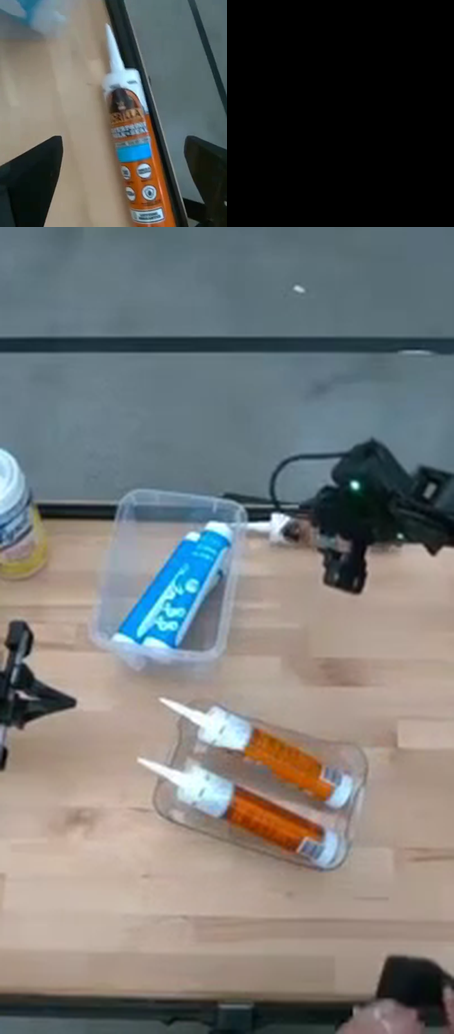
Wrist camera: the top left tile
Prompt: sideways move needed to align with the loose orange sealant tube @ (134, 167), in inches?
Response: 1.0 inches right or so.

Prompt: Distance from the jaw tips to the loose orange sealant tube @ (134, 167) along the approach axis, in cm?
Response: Roughly 9.8 centimeters.

